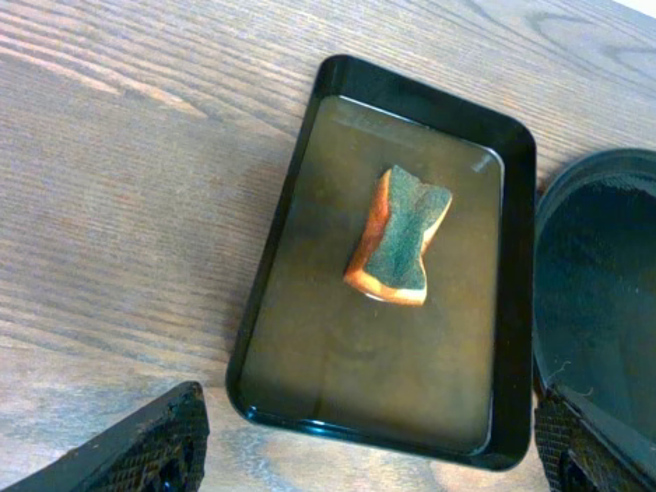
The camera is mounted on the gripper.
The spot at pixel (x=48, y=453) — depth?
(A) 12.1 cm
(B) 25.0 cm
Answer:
B
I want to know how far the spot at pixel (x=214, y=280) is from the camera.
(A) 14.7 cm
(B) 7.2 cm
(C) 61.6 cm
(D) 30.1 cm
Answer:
D
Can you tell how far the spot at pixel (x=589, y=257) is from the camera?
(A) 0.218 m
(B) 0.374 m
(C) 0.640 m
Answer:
B
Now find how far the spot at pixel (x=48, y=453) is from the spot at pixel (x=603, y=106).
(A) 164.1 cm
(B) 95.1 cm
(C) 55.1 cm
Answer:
C
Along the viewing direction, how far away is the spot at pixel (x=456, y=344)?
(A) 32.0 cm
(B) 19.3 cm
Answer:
A
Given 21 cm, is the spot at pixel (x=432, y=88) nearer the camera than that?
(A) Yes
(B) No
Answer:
B
